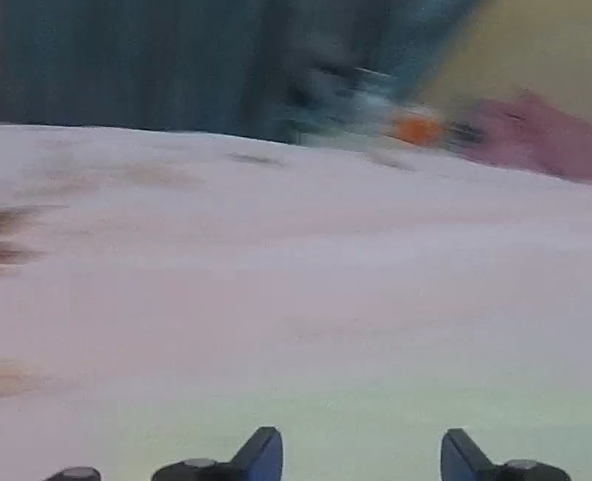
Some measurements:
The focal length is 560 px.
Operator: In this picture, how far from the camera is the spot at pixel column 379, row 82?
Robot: It's 4.6 feet away.
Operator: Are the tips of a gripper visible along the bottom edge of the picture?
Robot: Yes, they are.
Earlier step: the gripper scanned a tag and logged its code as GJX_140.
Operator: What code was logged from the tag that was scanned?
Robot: GJX_140
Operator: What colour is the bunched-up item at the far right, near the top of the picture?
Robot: It is a dusty pink or maroon colour.
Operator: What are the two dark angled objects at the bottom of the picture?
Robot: Gripper fingers
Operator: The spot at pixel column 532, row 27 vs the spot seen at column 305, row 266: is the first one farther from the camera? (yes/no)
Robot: Yes.
